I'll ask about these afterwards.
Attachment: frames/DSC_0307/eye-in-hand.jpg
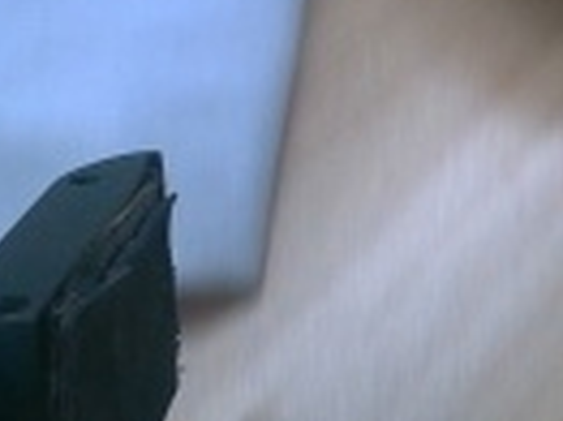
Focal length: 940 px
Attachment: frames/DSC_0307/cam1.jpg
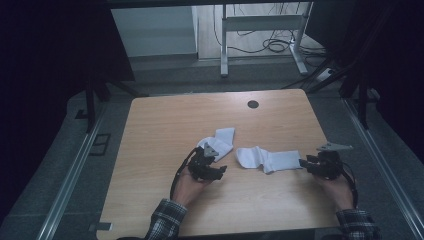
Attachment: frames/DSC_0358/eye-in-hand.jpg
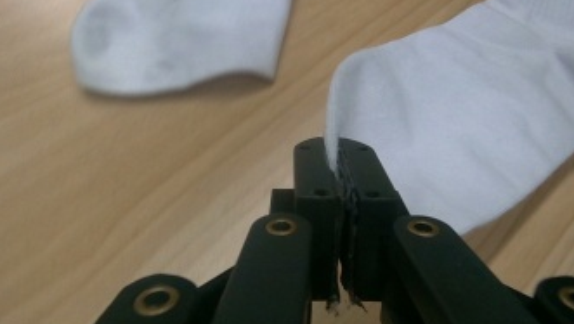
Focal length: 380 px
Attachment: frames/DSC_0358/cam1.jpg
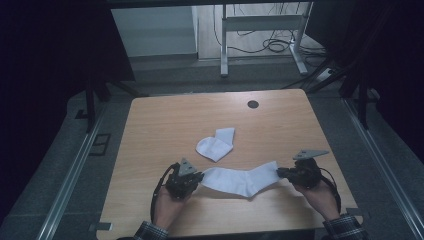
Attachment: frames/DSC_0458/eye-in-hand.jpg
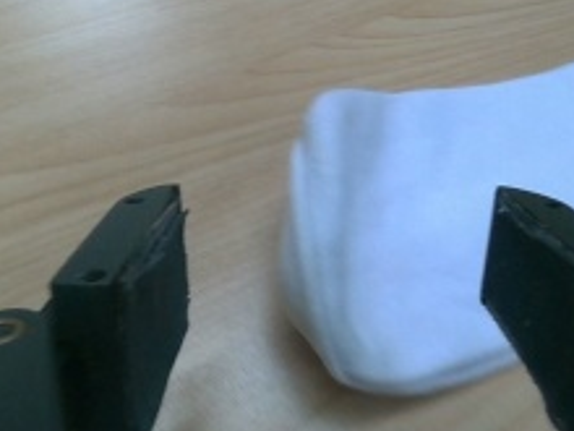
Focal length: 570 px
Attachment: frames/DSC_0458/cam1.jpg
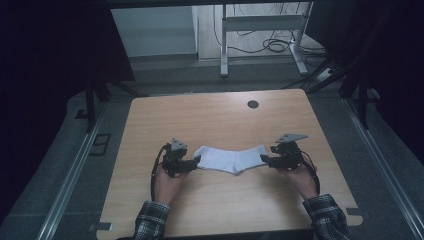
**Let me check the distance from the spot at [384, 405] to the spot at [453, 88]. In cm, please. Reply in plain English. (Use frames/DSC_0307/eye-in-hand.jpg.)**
Around 5.9 centimeters, point to point.

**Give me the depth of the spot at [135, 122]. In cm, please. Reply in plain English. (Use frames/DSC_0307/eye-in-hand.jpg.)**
Somewhere near 14.9 centimeters.

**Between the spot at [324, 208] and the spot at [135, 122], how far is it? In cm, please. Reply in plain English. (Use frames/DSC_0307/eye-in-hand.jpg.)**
About 3.3 centimeters.

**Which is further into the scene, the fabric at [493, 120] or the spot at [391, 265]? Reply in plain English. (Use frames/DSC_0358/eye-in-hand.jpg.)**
The more distant is the fabric at [493, 120].

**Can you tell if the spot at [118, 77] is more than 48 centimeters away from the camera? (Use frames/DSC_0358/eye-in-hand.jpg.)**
no

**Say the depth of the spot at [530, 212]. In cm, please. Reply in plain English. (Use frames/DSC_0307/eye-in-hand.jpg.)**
I'd say 15.3 centimeters.

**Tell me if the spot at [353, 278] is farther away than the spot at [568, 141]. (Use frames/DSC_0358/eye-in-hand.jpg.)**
no

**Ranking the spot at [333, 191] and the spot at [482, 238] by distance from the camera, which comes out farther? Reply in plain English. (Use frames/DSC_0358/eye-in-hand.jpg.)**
That would be the spot at [482, 238].

